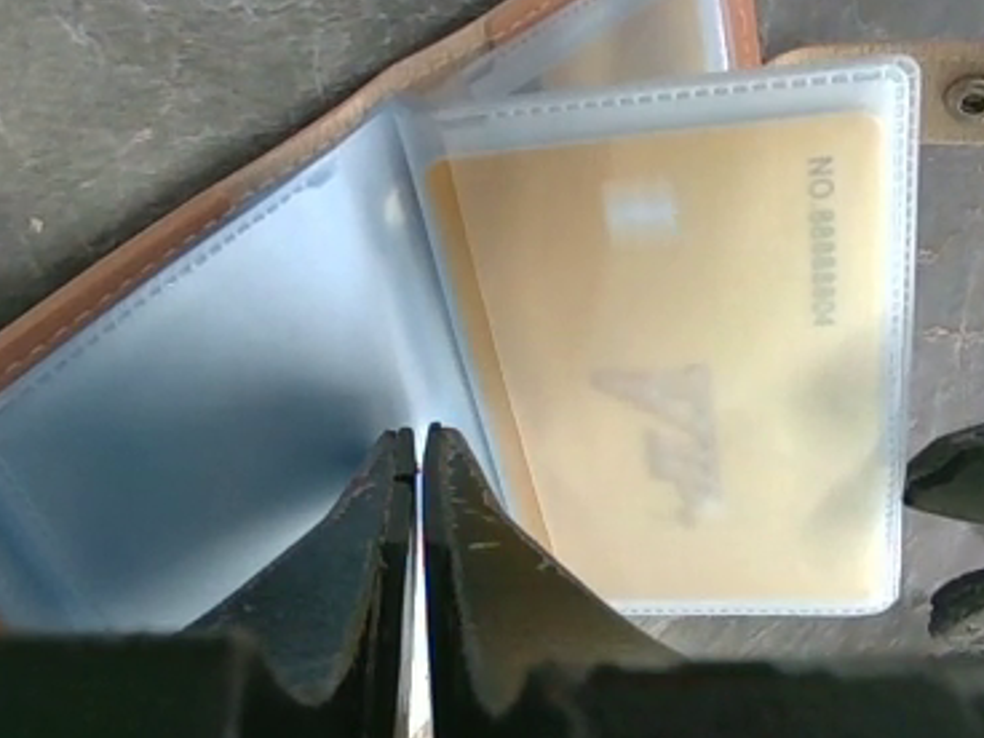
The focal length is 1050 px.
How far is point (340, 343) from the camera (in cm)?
13.9
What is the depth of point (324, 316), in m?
0.136
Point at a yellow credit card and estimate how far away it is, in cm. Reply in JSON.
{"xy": [672, 295], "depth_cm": 13.6}
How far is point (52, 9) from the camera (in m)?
0.105
